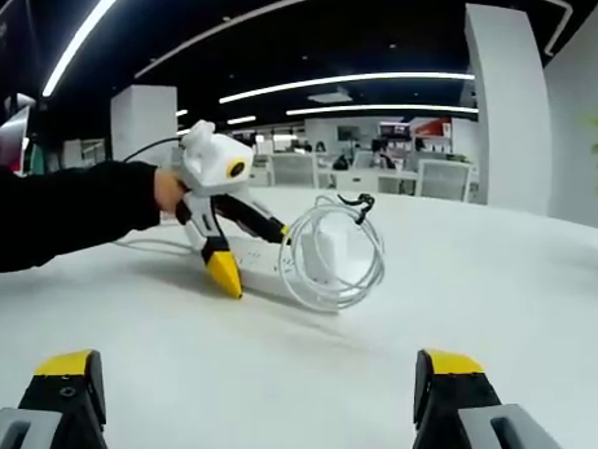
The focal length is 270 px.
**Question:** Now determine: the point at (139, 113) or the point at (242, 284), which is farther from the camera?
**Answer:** point at (139, 113)

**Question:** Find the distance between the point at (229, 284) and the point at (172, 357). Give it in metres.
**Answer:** 0.114

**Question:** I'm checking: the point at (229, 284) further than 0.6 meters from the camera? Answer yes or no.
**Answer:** No

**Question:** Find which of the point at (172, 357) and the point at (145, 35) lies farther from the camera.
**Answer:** point at (145, 35)

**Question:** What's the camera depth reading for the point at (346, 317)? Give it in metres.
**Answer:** 0.252

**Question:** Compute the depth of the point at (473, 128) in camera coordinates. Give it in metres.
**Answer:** 4.734

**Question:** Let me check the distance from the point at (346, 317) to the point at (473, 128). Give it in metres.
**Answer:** 6.211

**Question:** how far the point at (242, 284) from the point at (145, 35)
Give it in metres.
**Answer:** 3.870

